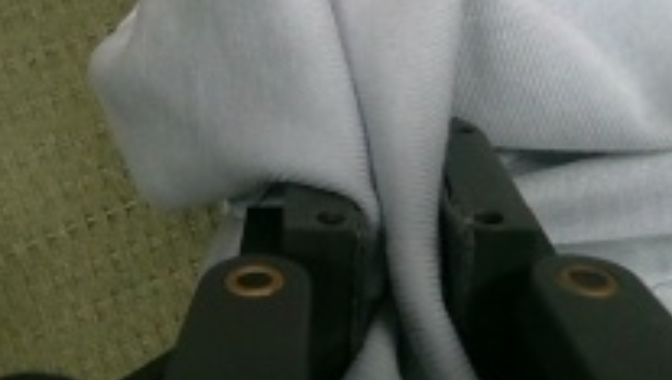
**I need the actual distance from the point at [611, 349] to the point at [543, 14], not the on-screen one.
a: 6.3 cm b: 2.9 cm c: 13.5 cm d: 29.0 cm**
a

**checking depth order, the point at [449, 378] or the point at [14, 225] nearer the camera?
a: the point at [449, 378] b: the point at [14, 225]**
a

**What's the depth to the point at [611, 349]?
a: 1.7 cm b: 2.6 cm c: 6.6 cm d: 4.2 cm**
c

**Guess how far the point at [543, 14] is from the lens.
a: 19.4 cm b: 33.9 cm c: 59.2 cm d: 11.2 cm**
d

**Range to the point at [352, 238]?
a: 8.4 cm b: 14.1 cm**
a

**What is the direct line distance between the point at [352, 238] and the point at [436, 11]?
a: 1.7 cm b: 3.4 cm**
b

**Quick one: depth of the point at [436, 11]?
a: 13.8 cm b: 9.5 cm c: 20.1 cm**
b

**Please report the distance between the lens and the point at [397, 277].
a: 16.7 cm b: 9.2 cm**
b

